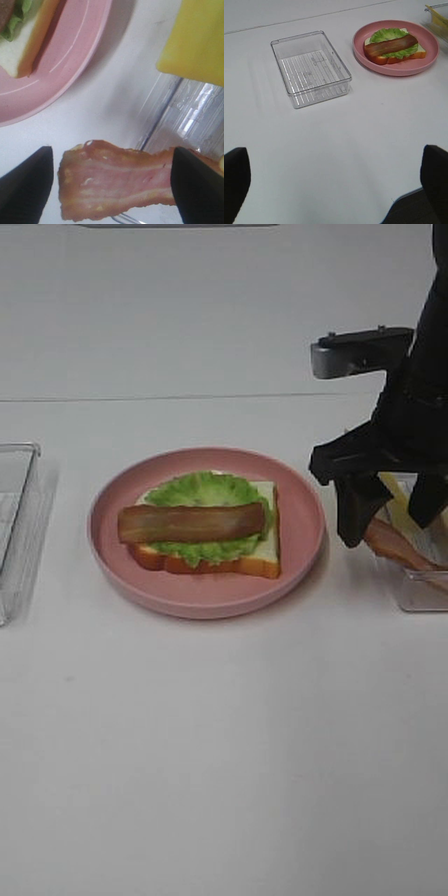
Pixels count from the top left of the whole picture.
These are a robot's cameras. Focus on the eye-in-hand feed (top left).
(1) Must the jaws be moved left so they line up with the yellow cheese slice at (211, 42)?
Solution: No.
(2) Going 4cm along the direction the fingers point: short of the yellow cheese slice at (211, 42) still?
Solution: No.
